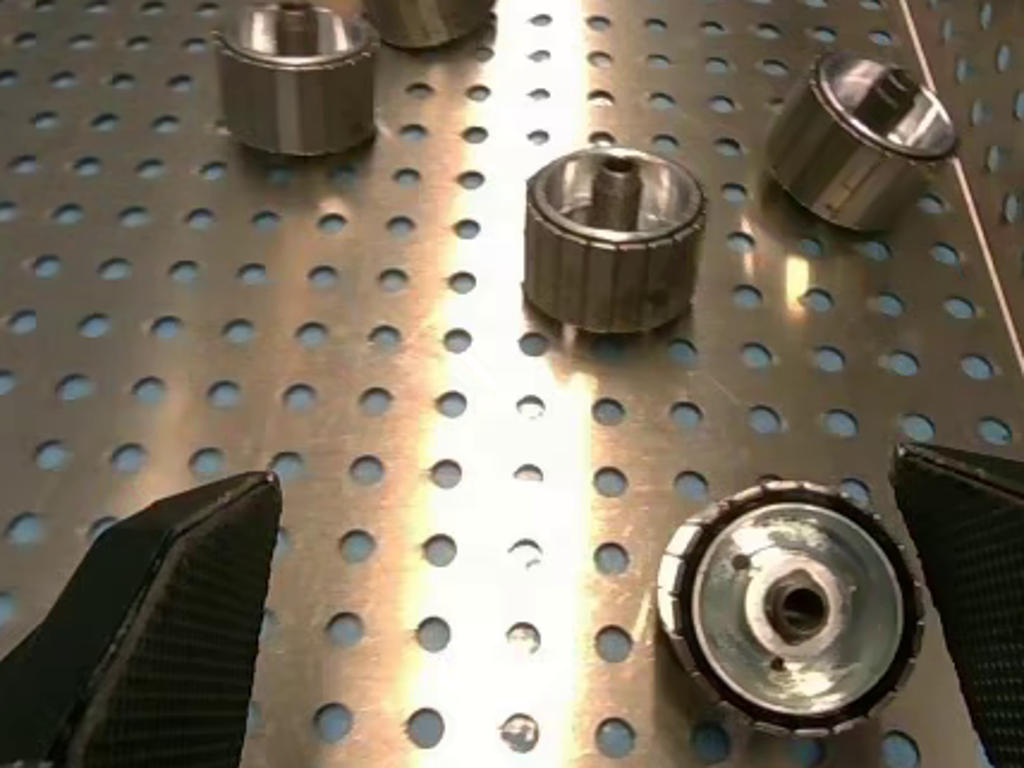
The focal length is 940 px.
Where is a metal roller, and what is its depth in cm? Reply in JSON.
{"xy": [616, 214], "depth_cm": 18.3}
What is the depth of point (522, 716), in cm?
15.2
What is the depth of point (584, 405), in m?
0.182
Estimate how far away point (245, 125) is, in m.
0.212
